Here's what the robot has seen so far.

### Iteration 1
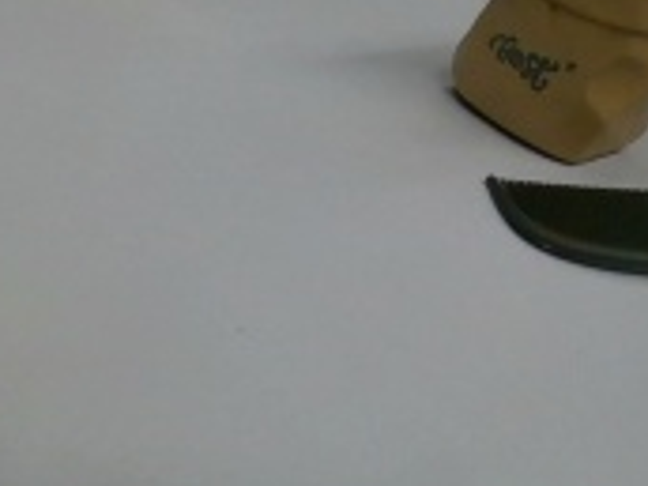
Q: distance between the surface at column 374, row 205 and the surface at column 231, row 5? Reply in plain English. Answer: The vector from the surface at column 374, row 205 to the surface at column 231, row 5 has a length of 16.4 centimetres.
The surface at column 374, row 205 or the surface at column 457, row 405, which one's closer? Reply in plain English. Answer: Of the two, the surface at column 457, row 405 and the surface at column 374, row 205, the one nearest the camera is the surface at column 457, row 405.
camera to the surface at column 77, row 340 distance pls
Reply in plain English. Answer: The camera's distance to the surface at column 77, row 340 comes out to 20.4 centimetres.
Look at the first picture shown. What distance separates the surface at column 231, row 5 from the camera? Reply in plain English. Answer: The depth of the surface at column 231, row 5 is 40.3 centimetres.

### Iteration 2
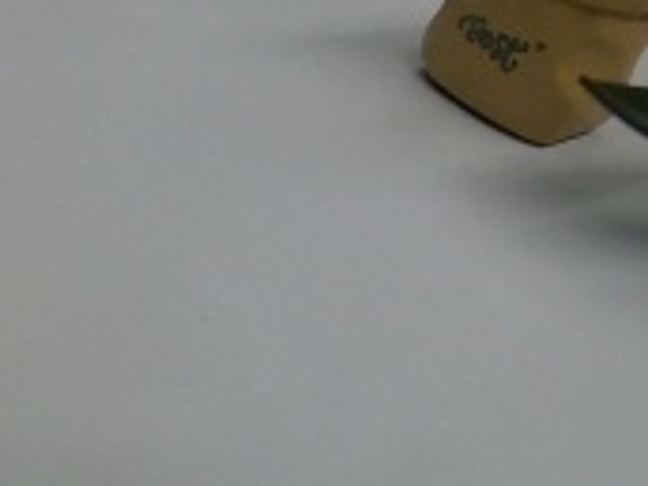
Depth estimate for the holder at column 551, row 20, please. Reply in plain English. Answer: The camera sees the holder at column 551, row 20 at a depth of 31.9 centimetres.
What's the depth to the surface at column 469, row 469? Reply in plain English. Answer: From the look of it, the surface at column 469, row 469 is 20.3 centimetres from the camera.

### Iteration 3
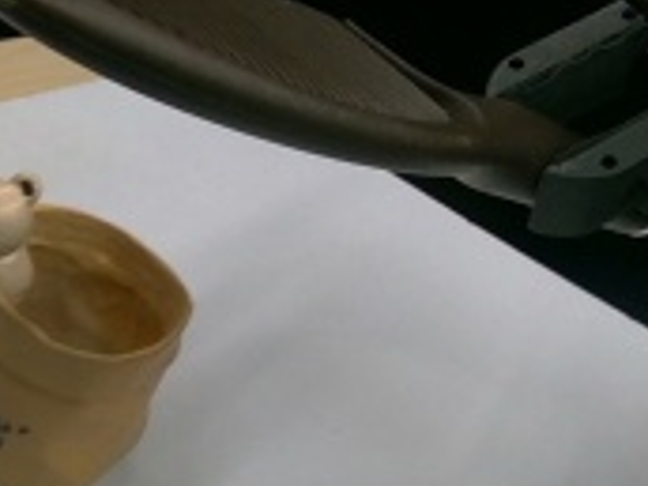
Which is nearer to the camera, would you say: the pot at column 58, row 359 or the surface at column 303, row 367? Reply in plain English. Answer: In this photo, of the pot at column 58, row 359 and the surface at column 303, row 367, the one closer to the camera is the pot at column 58, row 359.
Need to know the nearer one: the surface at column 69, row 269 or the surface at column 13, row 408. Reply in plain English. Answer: For the surface at column 69, row 269 versus the surface at column 13, row 408, closer to the camera is the surface at column 13, row 408.
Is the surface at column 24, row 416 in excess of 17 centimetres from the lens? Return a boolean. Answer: True

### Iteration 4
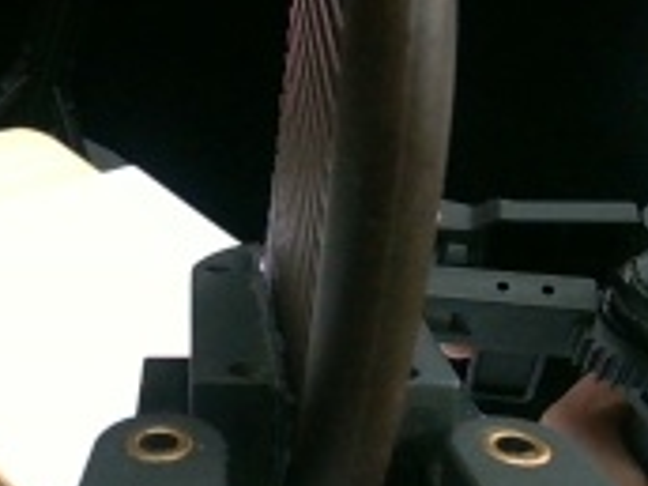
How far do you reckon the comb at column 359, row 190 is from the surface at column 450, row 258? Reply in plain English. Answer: A straight line from the comb at column 359, row 190 to the surface at column 450, row 258 would be 14.9 centimetres long.
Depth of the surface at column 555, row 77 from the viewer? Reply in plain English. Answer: From where the picture was taken, the surface at column 555, row 77 is about 127.7 centimetres away.

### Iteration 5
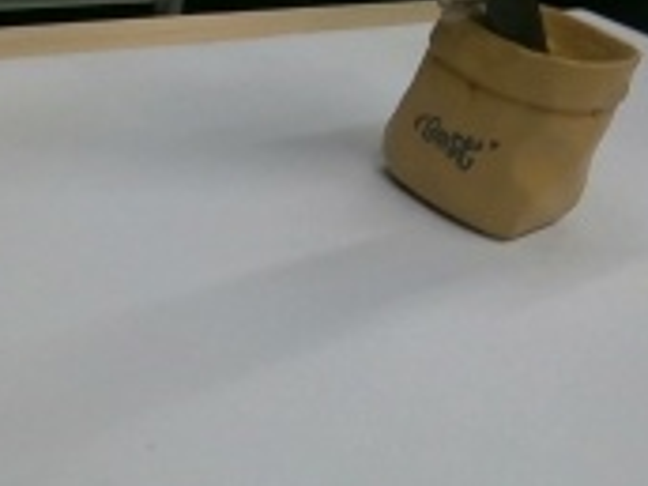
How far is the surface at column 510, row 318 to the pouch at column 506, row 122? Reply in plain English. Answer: In the real scene, the surface at column 510, row 318 and the pouch at column 506, row 122 are separated by 7.5 centimetres, point to point.
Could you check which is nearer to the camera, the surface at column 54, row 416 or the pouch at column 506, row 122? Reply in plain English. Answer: Checking the surface at column 54, row 416 against the pouch at column 506, row 122, the one with less depth is the surface at column 54, row 416.
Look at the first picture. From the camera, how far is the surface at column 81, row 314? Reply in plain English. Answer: The camera sees the surface at column 81, row 314 at a depth of 21.2 centimetres.
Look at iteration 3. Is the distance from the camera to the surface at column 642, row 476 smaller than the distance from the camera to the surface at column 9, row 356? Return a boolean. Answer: False
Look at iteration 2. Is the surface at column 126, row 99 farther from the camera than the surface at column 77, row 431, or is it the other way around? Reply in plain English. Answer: Measured from the camera, the farther of the surface at column 126, row 99 and the surface at column 77, row 431 is the surface at column 126, row 99.
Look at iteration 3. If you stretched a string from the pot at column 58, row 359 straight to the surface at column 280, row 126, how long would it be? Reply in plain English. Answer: Measured in 3D, the distance from the pot at column 58, row 359 to the surface at column 280, row 126 is 14.7 centimetres.
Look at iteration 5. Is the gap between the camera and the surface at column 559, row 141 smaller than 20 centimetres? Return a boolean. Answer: False
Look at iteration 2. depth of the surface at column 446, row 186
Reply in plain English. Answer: The depth of the surface at column 446, row 186 is 30.7 centimetres.
